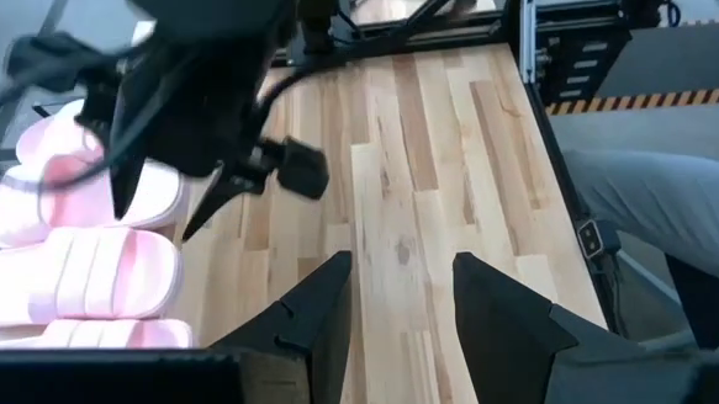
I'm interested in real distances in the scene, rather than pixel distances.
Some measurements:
how far is it pixel [421, 16] to pixel [95, 31] Answer: 7.5 ft
Any idea how far pixel [181, 90] is from pixel [718, 105]? Answer: 7.7 ft
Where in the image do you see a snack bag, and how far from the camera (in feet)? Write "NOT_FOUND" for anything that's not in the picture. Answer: NOT_FOUND
Now find how far pixel [623, 92] is from the slides near [86, 249]. Write "NOT_FOUND" for anything that's not in the picture. Answer: 6.8 ft
